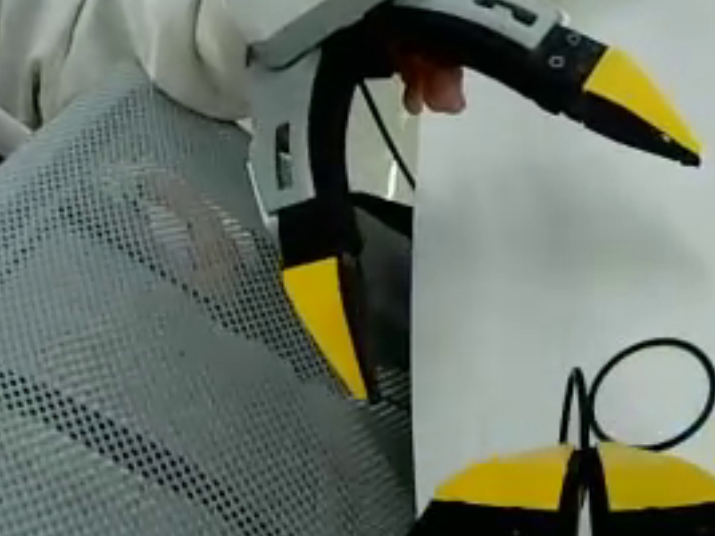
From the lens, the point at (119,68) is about 0.297 m away.
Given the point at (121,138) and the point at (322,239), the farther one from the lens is the point at (121,138).
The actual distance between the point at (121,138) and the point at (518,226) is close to 0.205 m.
